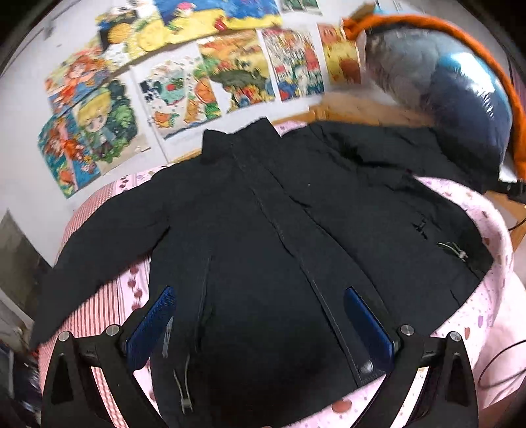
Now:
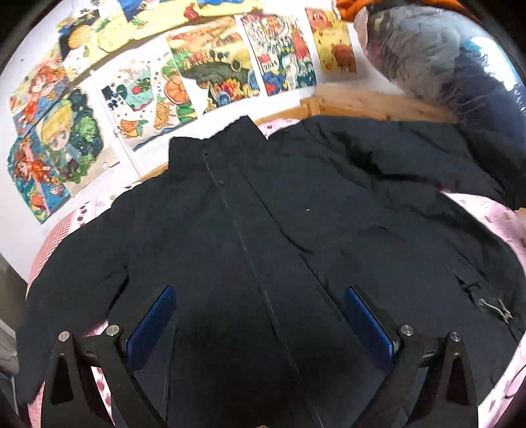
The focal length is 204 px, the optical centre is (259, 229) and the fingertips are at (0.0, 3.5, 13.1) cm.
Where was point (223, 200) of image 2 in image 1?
[245, 178]
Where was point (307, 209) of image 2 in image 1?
[308, 184]
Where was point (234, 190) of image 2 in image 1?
[254, 172]
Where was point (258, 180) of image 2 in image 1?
[272, 165]
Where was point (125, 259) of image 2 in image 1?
[167, 213]
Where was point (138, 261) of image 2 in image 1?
[178, 216]
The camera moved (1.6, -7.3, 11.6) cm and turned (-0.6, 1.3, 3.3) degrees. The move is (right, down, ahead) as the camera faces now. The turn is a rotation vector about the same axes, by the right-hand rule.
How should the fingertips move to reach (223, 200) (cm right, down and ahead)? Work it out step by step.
In image 1: (245, 178)
Lens distortion: too large to triangulate
Estimated depth ≈ 35.1 cm
Right of the camera ≈ -6.4 cm
Down from the camera ≈ -4.9 cm
Offset = (right, down, depth) - fingertips = (-6.4, -4.9, 35.1) - (0.0, 3.5, 13.1) = (-6.4, -8.4, 22.0) cm
Between the fingers? no
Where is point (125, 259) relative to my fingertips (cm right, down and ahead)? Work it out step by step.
In image 1: (167, 213)
Lens distortion: too large to triangulate
Estimated depth ≈ 27.8 cm
Right of the camera ≈ -22.1 cm
Down from the camera ≈ 5.0 cm
Offset = (right, down, depth) - fingertips = (-22.1, 5.0, 27.8) - (0.0, 3.5, 13.1) = (-22.1, 1.5, 14.7) cm
Between the fingers? no
